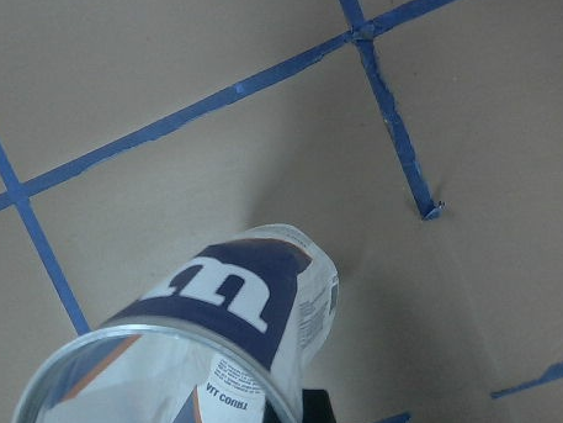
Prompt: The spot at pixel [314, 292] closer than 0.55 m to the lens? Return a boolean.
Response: true

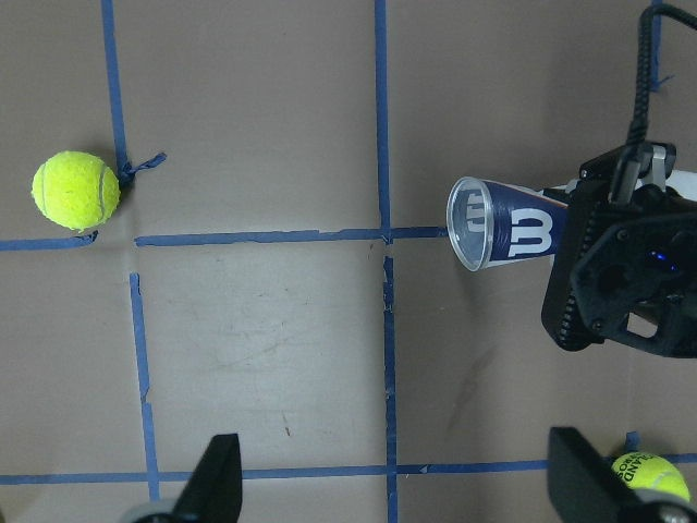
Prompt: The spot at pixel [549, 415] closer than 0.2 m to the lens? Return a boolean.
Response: false

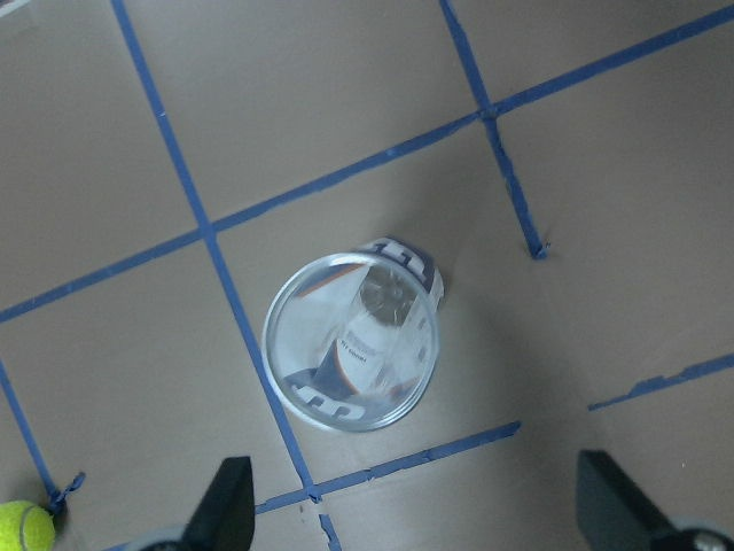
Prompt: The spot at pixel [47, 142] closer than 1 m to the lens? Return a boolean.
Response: true

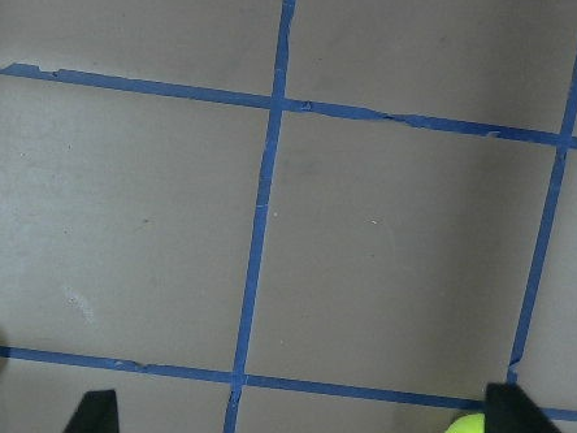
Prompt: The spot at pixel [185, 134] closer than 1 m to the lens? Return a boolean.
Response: true

